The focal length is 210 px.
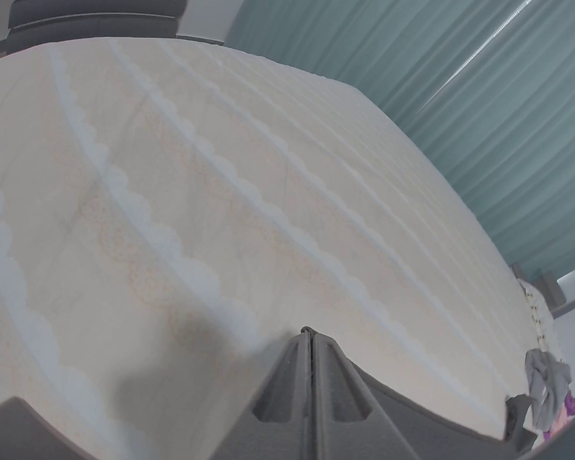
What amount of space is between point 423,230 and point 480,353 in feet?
0.70

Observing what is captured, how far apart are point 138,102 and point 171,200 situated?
118mm

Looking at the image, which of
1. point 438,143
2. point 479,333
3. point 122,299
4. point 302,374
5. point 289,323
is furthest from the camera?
point 438,143

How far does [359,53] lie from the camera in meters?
1.12

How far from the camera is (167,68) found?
20.6cm

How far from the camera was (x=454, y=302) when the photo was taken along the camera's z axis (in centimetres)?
23.7

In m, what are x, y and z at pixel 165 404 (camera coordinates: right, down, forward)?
(-0.055, 0.074, 0.070)

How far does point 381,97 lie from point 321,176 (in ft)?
4.46

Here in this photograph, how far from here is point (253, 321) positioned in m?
0.11

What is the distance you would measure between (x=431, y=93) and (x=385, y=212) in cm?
131.0

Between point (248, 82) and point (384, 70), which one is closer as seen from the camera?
point (248, 82)

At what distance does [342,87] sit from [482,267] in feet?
2.59

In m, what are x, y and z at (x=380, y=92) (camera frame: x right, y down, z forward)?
(0.583, -0.903, 1.161)

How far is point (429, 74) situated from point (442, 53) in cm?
16.2

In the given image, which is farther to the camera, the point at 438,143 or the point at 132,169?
the point at 438,143

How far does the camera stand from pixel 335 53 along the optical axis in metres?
1.21

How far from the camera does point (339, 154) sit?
292 mm

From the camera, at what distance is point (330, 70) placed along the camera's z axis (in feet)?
4.21

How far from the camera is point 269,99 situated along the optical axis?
0.29m

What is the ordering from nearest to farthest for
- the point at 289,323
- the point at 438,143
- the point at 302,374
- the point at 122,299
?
1. the point at 302,374
2. the point at 122,299
3. the point at 289,323
4. the point at 438,143

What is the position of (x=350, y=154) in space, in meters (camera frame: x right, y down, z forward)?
(0.097, -0.119, 0.315)

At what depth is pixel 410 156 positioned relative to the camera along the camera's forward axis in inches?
24.12

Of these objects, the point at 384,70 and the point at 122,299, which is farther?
the point at 384,70
